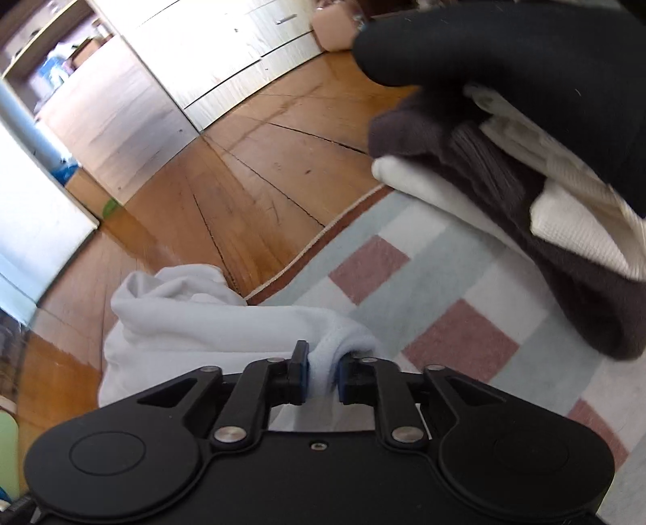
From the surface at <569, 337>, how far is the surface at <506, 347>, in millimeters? 55 mm
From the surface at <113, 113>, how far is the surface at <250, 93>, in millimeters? 566 mm
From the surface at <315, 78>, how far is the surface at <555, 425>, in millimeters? 1021 mm
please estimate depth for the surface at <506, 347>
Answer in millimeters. 188 mm
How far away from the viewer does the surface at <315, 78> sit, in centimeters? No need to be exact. 81 cm
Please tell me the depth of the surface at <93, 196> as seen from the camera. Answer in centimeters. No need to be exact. 103 cm
